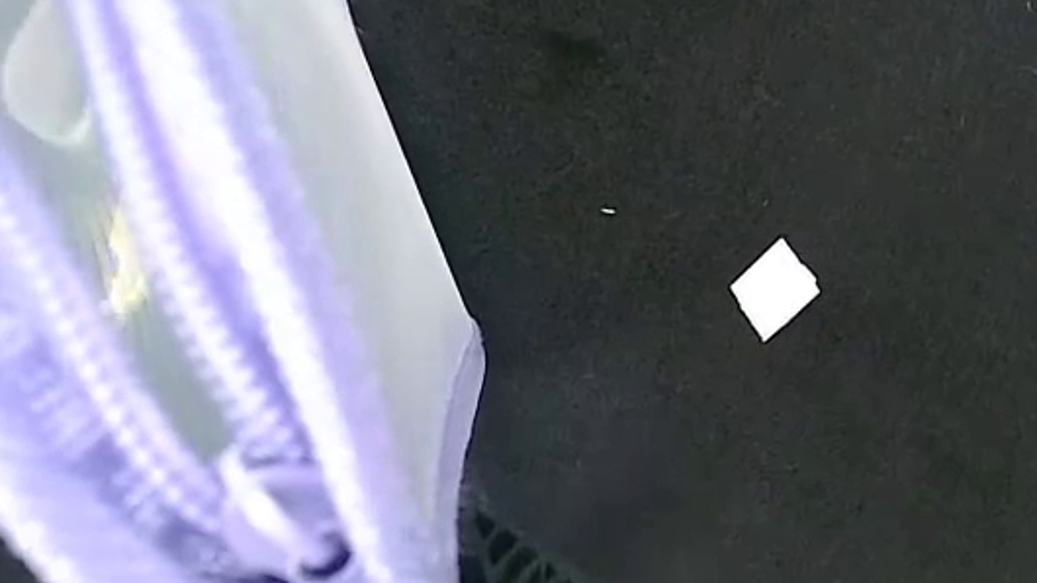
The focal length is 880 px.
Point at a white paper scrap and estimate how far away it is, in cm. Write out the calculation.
Pixel: (773, 286)
Edges: (743, 316), (805, 262)
Span in pixels = sqrt((805 - 743)^2 + (316 - 262)^2) = 82 px
Physical span: about 2.5 cm
Distance = focal length * physical span / span in pixels = 880 * 2.5 / 82 = 26.8 cm
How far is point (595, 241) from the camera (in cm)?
26.9
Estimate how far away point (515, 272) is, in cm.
26.8
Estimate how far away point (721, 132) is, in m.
0.268
